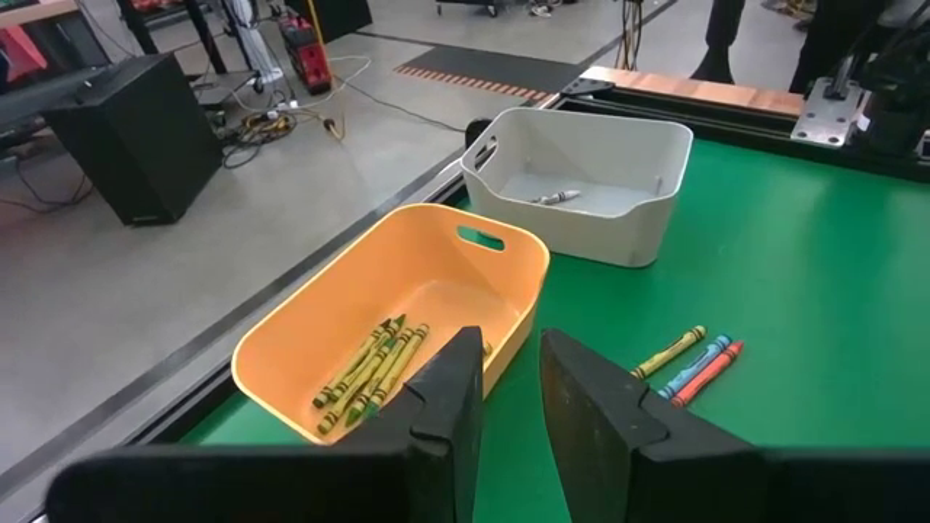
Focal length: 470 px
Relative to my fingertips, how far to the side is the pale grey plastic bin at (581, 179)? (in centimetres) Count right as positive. +11.5
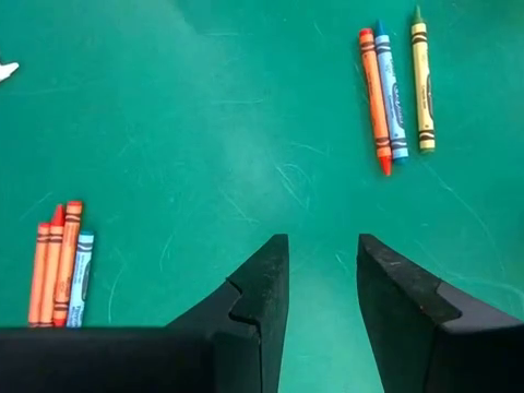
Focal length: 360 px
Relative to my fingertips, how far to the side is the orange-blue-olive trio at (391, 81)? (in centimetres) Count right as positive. +4.8
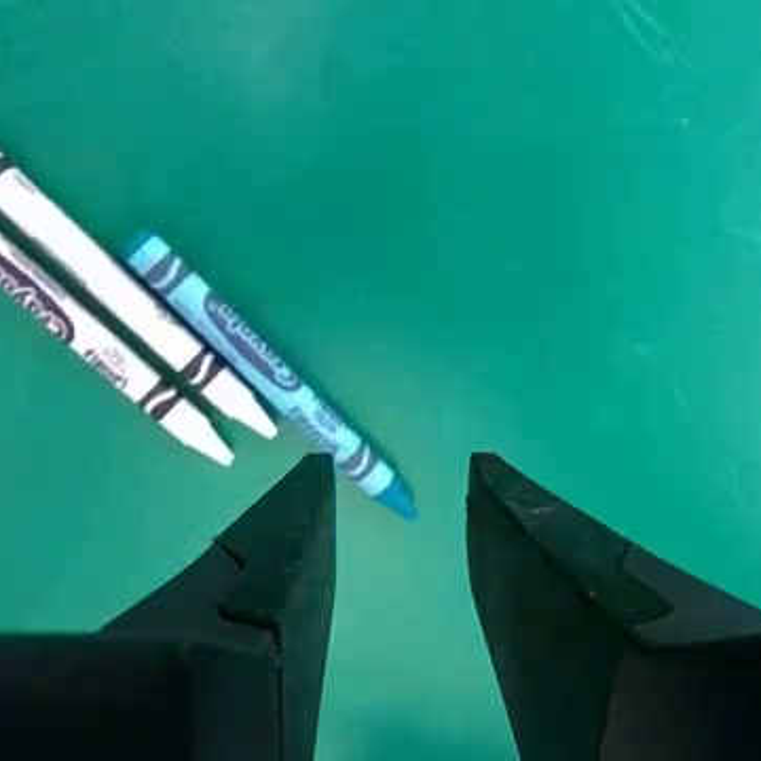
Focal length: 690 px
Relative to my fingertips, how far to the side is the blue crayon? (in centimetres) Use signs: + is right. -2.8
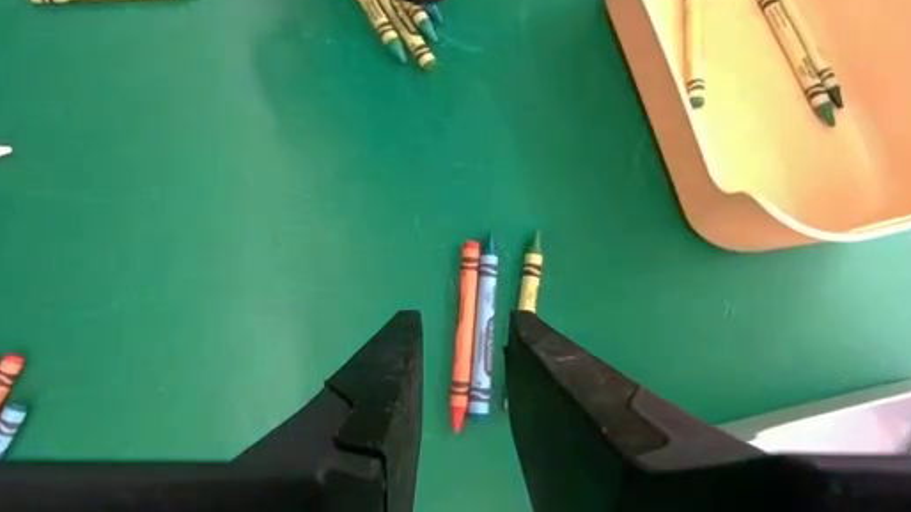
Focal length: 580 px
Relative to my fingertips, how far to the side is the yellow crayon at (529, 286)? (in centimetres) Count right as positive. +4.4
